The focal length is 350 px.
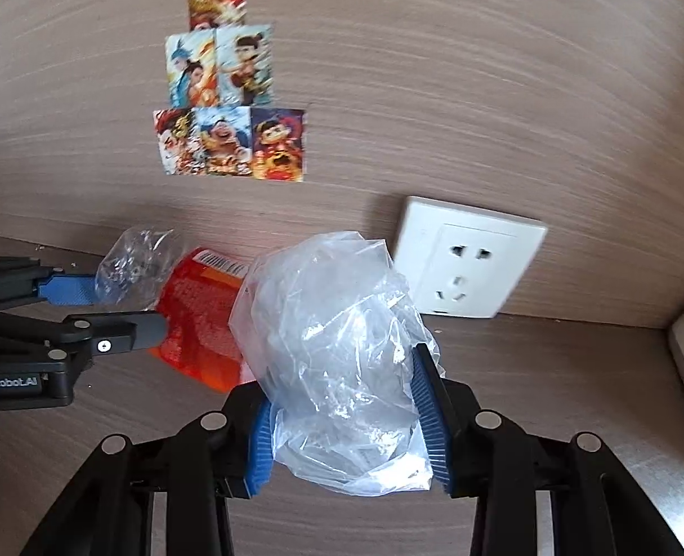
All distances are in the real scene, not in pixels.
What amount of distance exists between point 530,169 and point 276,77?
16.3 centimetres

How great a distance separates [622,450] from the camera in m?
0.177

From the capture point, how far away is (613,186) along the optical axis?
18.3 centimetres

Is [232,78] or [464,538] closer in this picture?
[464,538]

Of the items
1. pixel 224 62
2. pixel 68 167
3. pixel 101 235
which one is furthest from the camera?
pixel 101 235

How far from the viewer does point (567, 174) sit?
0.610 ft

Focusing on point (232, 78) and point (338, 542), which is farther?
point (232, 78)

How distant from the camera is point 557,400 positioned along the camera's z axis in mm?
209

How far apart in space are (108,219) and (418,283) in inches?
10.56

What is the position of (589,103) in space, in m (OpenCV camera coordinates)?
(0.147, -0.104, 0.149)

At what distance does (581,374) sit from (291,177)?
270 mm

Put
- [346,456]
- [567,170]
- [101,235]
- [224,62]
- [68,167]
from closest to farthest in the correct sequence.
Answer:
[346,456] → [224,62] → [567,170] → [68,167] → [101,235]

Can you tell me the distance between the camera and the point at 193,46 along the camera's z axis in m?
0.154

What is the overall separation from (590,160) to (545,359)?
0.153m

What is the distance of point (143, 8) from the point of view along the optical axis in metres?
0.132

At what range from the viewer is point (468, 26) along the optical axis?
13.5 cm

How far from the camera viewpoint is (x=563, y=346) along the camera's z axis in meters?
0.246

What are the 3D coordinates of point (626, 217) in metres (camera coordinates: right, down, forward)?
(0.218, -0.046, 0.197)

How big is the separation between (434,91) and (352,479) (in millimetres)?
185

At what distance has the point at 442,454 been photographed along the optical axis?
0.073 meters

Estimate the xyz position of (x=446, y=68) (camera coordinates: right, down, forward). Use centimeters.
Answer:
(5.5, -11.1, 15.4)

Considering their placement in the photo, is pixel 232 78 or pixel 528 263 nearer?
pixel 232 78

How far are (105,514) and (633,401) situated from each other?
0.348m
